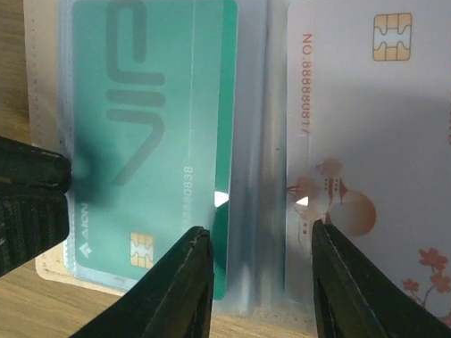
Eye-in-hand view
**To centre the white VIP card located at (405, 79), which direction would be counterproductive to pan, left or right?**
left

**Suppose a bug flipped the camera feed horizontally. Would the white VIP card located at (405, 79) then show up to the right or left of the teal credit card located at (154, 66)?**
left

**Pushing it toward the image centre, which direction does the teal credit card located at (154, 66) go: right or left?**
right

